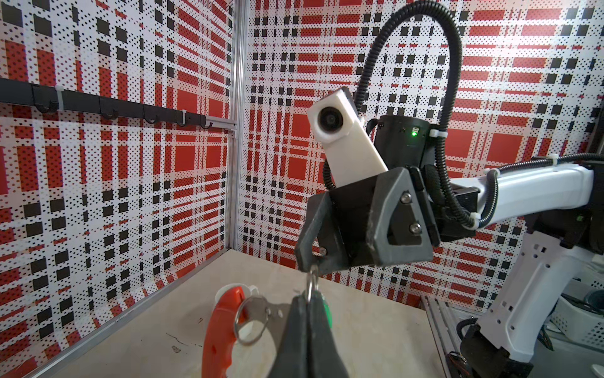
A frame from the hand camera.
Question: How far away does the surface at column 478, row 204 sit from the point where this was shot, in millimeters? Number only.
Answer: 262

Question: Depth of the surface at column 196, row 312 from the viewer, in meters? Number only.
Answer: 0.538

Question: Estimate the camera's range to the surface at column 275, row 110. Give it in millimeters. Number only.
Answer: 752

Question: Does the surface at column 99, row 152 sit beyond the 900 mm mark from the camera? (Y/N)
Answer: N

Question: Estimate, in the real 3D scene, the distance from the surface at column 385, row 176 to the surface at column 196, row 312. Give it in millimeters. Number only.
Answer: 593

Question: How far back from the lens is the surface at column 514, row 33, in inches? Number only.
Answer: 21.1

